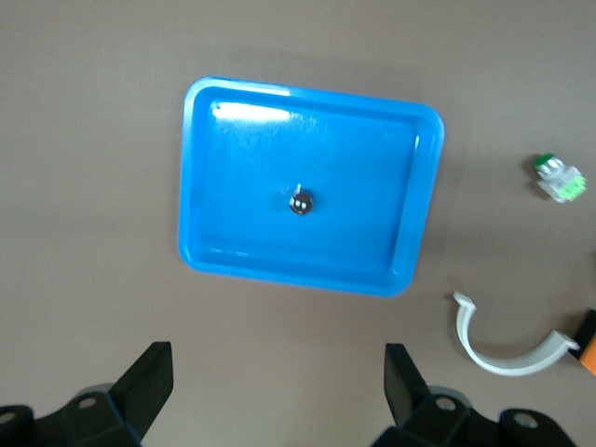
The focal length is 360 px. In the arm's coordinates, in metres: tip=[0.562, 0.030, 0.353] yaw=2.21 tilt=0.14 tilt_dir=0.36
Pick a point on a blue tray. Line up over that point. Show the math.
Blue tray: pixel (360, 154)
Where the gripper would land: (303, 214)
Gap right in the picture ≈ 0.080 m
Gap up in the picture ≈ 0.083 m
Picture right, in the arm's axes = (cos(yaw), sin(yaw)) = (cos(2.21), sin(2.21)) = (-0.597, 0.803)
Picture up, in the arm's axes = (-sin(yaw), cos(yaw)) = (-0.803, -0.597)
Move = gap right × picture right + gap up × picture up = 0.080 × (-0.597, 0.803) + 0.083 × (-0.803, -0.597) = (-0.114, 0.015) m
New position = tip + move = (0.562, 0.030) + (-0.114, 0.015) = (0.448, 0.045) m
Length of the move = √((-0.114)² + 0.015²) = 0.115 m
Lined up before the move (within 0.02 m)? 0.115 ≥ 0.02, so no
